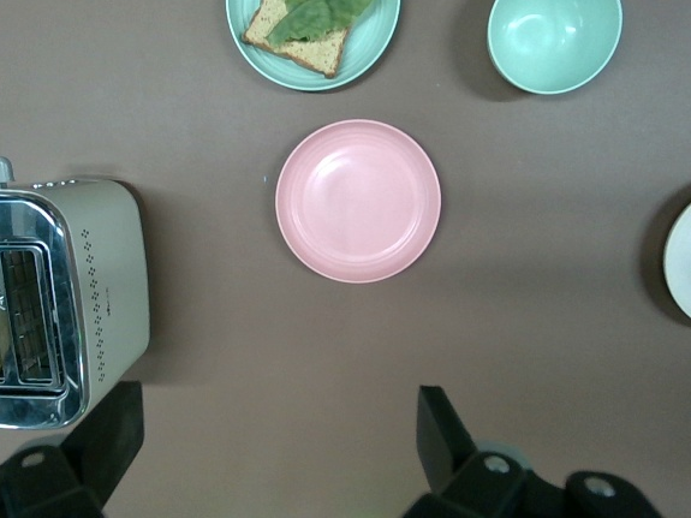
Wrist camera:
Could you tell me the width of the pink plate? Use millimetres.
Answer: The pink plate is roughly 203 mm across.
